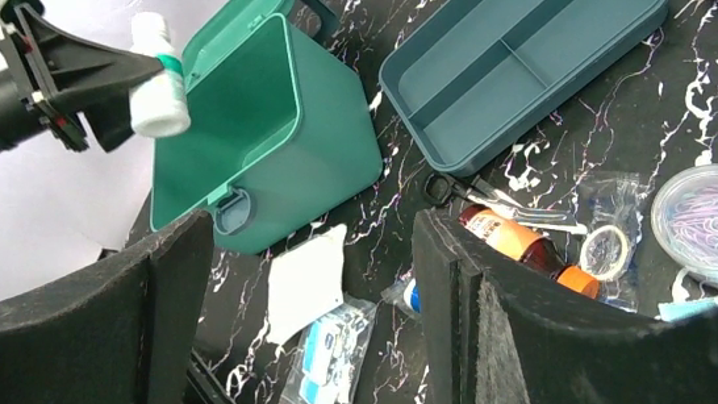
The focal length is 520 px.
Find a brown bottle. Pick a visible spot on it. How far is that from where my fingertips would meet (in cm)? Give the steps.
Where the fingertips would meet: at (312, 218), depth ~ 14.9 cm
Brown bottle: at (513, 240), depth ~ 35.0 cm
Forward = object depth - fingertip depth = 35.0 - 14.9 = 20.1 cm
Right of the fingertips ~ 12.5 cm
Down from the fingertips ~ 3.7 cm
Distance = sqrt(forward**2 + right**2 + down**2) = sqrt(20.1**2 + 12.5**2 + 3.7**2) = 24.0 cm
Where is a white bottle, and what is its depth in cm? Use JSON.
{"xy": [157, 101], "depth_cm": 39.7}
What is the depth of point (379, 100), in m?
0.54
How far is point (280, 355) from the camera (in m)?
0.51
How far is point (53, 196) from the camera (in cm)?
77.0
